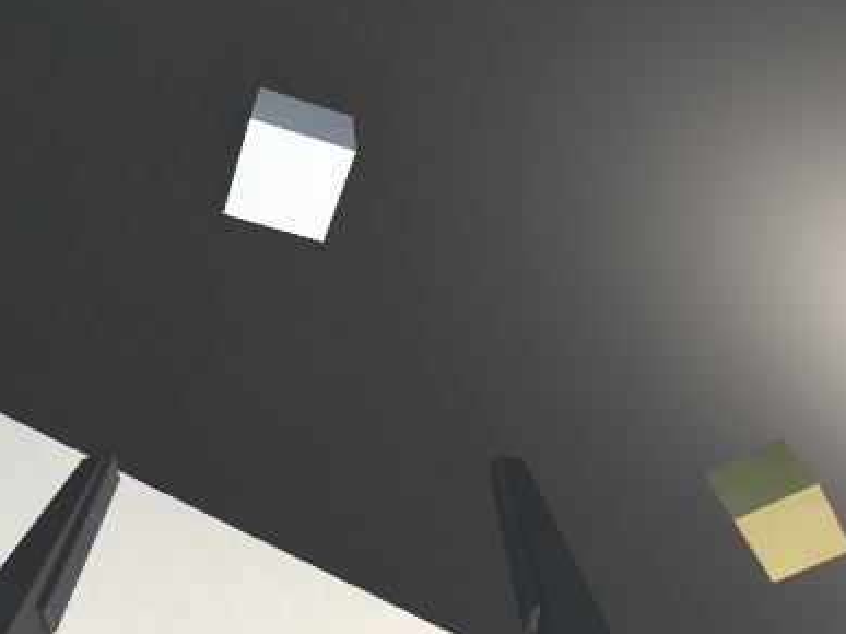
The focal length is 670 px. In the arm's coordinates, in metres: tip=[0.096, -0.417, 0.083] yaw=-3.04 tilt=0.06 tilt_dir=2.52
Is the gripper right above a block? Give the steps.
Block: pixel (291, 165)
Going straight down, the gripper lands at: (315, 222)
Error right in the picture ≈ -0.006 m
Error up in the picture ≈ 0.020 m
Picture right, in the arm's axes = (cos(yaw), sin(yaw)) = (cos(-3.04), sin(-3.04)) = (-0.995, -0.101)
Picture up, in the arm's axes = (-sin(yaw), cos(yaw)) = (0.101, -0.995)
Move = error right × picture right + error up × picture up = -0.006 × (-0.995, -0.101) + 0.020 × (0.101, -0.995) = (0.008, -0.019) m
Target = tip + move = (0.096, -0.417) + (0.008, -0.019) = (0.104, -0.436) m
Distance to move = √(0.008² + (-0.019)²) = 0.021 m
Lined up (within 0.02 m)? 0.021 ≥ 0.02, so no
